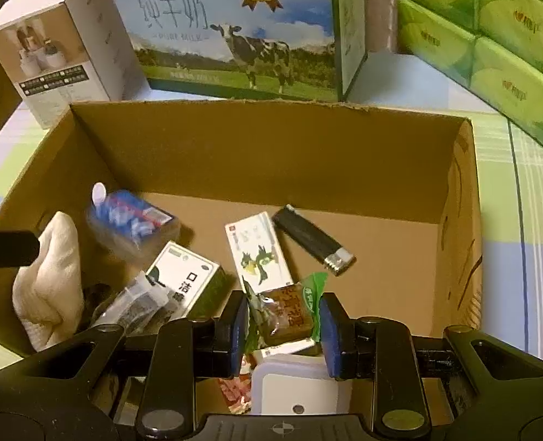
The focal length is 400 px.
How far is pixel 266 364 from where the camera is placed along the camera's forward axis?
0.250m

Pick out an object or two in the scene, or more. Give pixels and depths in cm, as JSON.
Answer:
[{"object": "small white product box", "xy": [59, 50], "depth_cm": 41.6}, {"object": "blue wrapped pack", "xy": [130, 219], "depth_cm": 34.7}, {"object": "open cardboard box", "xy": [261, 137], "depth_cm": 30.3}, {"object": "white medicine box", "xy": [256, 249], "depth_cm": 32.9}, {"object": "white sock", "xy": [51, 279], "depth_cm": 27.8}, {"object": "white container", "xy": [300, 389], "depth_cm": 24.2}]

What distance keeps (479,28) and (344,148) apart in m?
0.230

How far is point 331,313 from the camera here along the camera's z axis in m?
0.114

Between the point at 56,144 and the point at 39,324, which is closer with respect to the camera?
the point at 39,324

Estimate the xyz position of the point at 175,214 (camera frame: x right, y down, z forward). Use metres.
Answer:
(-0.094, -0.006, 0.394)

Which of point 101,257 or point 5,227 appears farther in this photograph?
point 101,257

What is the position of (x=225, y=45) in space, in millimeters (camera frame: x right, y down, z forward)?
(-51, -188, 412)

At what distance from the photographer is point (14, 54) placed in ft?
1.350

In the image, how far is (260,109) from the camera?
279mm

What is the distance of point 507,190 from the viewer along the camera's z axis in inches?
13.69

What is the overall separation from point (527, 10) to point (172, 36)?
37.9cm

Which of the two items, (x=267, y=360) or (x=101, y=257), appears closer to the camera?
(x=267, y=360)

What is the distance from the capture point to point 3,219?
0.269m

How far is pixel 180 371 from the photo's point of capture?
74 mm

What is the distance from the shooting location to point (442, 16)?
1.291 ft

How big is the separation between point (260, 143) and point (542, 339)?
10.90 inches

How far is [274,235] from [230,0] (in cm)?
23.4
